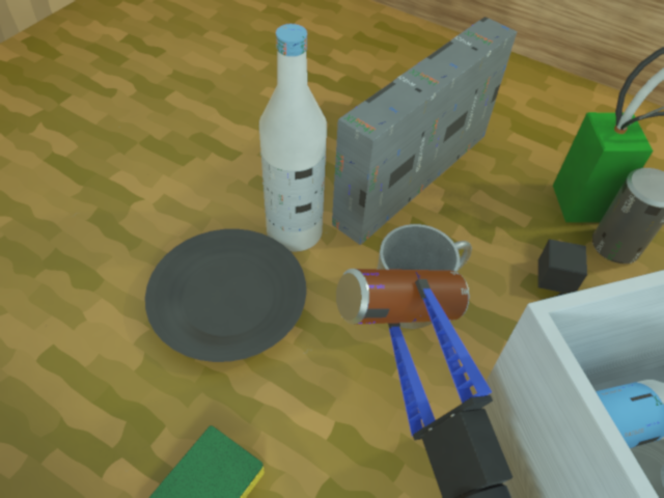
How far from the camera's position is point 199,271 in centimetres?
77.2

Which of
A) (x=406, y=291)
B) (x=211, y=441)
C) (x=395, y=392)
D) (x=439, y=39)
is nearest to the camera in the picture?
(x=406, y=291)

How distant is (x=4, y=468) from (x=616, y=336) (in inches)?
24.82

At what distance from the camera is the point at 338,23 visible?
114.2 cm

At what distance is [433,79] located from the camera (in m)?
0.738

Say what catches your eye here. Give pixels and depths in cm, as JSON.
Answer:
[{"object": "plate", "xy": [225, 295], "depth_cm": 75.1}, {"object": "can", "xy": [397, 295], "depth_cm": 56.7}, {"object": "block", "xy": [562, 267], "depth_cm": 74.5}]

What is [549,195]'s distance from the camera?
885 millimetres

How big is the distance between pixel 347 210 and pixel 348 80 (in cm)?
34.7

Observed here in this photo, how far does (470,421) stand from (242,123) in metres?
0.621

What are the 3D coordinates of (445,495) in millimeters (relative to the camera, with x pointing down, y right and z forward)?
(214, 99, 522)

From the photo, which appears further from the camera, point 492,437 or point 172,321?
point 172,321

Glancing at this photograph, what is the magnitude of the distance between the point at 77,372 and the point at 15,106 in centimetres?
50.9

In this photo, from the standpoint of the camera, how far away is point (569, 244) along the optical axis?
2.519 feet

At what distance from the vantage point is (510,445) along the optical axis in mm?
589

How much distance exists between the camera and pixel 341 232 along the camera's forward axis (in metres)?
0.826

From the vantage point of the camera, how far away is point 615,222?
0.769 m

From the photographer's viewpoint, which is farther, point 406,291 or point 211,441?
point 211,441

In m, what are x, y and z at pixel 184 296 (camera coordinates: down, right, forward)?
(0.059, -0.184, 0.748)
